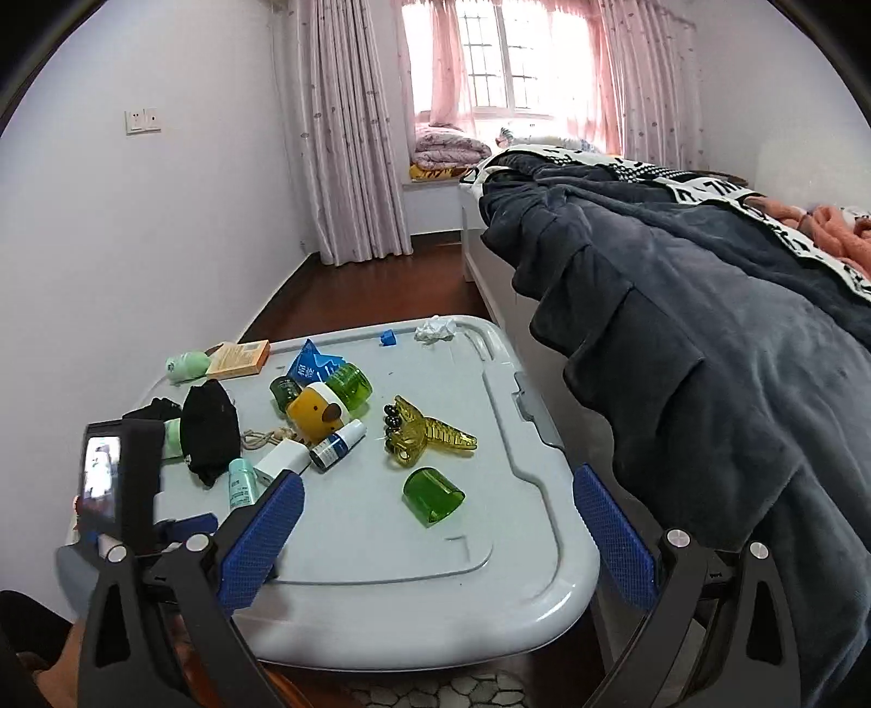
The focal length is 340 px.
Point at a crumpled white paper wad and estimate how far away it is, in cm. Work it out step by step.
Position in the image: (435, 329)
Opposite edges: (415, 333), (456, 326)
Size in pixels = √((456 - 415)² + (333 - 326)²) = 42 px
Actual size ≈ 5.9 cm
Depth = focal length · actual size / size in pixels = 340 · 5.9 / 42 = 47.8 cm
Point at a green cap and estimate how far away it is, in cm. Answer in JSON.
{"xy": [433, 496], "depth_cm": 25.4}
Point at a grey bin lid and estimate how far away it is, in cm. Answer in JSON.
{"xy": [380, 572], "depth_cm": 22.3}
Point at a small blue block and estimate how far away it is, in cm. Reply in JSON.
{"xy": [386, 337], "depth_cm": 46.4}
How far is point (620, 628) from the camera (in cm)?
28.0
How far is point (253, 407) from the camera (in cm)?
39.8
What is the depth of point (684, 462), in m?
0.189
